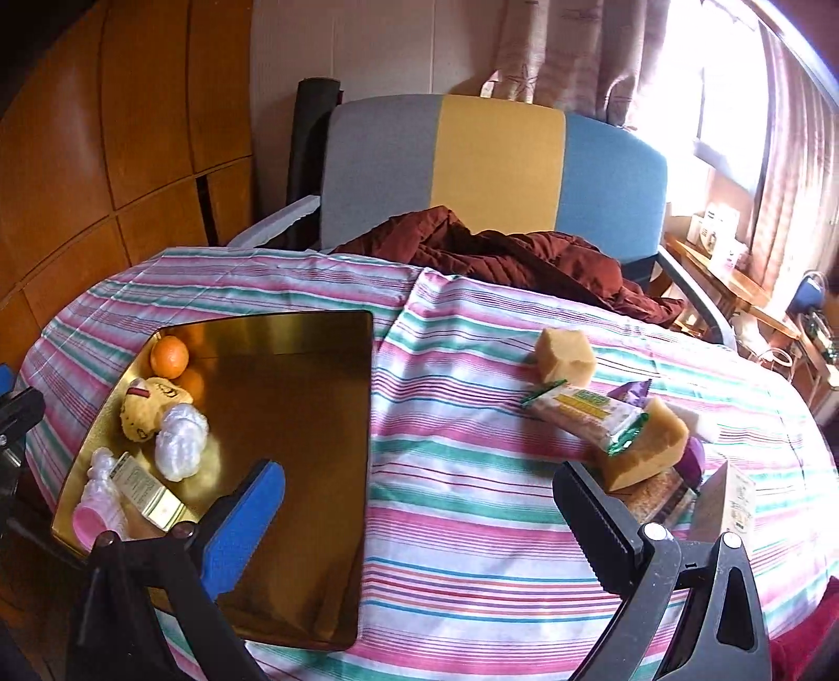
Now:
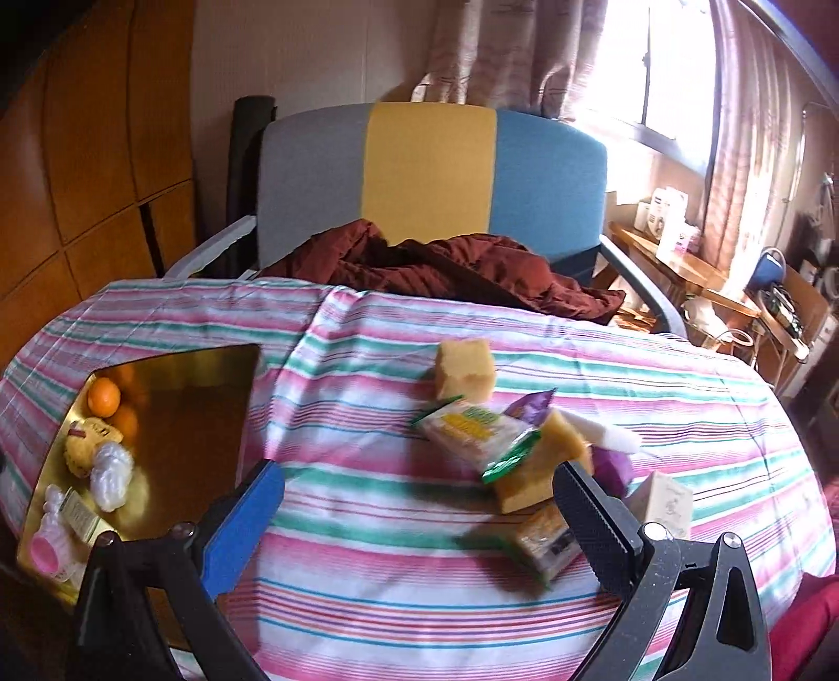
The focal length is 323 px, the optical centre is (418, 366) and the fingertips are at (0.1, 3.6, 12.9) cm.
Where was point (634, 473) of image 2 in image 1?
[705, 465]
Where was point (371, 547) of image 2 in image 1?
[494, 522]
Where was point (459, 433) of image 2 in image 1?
[577, 412]
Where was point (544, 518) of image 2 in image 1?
[643, 496]
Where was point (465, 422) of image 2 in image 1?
[580, 403]
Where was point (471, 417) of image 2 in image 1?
[583, 399]
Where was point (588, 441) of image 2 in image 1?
[686, 425]
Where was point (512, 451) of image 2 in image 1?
[626, 430]
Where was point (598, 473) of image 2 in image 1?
[684, 458]
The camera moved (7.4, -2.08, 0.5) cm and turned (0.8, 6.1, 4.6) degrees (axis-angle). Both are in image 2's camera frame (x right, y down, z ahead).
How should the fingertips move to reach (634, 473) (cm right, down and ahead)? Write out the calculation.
Same point in image 1: (705, 465)
Lens distortion: too large to triangulate
Depth by eye ≈ 26.1 cm
Right of the camera ≈ 22.0 cm
Down from the camera ≈ 10.9 cm
From the fingertips = (right, down, depth) − fingertips = (22.0, 10.9, 26.1) − (0.1, 3.6, 12.9) = (21.9, 7.3, 13.2) cm
Between the fingers? no
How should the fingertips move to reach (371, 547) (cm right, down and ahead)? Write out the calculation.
Same point in image 1: (494, 522)
Lens distortion: too large to triangulate
Depth by eye ≈ 20.5 cm
Right of the camera ≈ -3.4 cm
Down from the camera ≈ 13.1 cm
From the fingertips = (right, down, depth) − fingertips = (-3.4, 13.1, 20.5) − (0.1, 3.6, 12.9) = (-3.5, 9.5, 7.6) cm
Between the fingers? no
